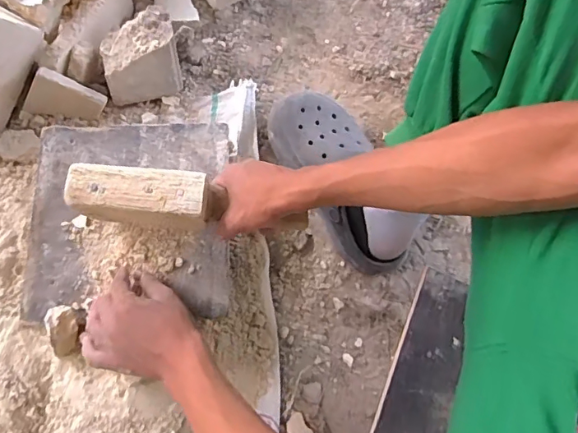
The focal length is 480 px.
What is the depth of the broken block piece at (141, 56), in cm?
71.5
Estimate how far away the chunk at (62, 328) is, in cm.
54.3
